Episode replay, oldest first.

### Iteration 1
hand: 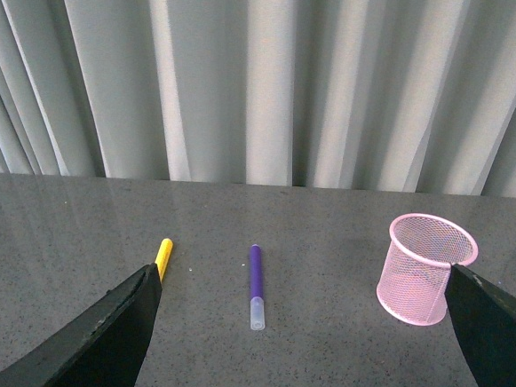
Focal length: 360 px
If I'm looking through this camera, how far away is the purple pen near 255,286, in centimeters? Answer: From the viewpoint of this photo, the purple pen near 255,286 is 42.7 centimetres away.

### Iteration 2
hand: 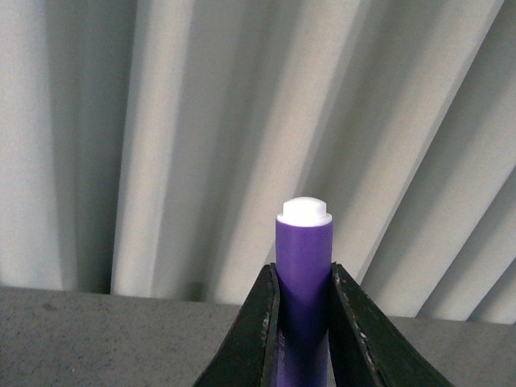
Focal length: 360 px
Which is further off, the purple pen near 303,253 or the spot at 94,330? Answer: Between the purple pen near 303,253 and the spot at 94,330, the object deeper in the scene is the spot at 94,330.
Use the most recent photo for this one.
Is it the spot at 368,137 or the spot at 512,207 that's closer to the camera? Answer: Comparing how far the spot at 368,137 and the spot at 512,207 are from the camera, the nearer is the spot at 368,137.
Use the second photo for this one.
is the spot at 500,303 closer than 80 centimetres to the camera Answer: Yes.
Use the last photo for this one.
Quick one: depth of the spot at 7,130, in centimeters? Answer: By my estimate, the spot at 7,130 is 31.5 centimetres from the camera.
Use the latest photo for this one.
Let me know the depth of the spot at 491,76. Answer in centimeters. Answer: The photo places the spot at 491,76 at a depth of 39.6 centimetres.
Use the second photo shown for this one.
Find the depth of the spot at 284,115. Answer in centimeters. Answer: The spot at 284,115 is at a depth of 36.3 centimetres.
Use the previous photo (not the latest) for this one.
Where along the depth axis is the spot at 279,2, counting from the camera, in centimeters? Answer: By my estimate, the spot at 279,2 is 50.5 centimetres from the camera.
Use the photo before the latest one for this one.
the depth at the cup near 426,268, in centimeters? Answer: Measured from the camera, the cup near 426,268 is 34.5 centimetres away.
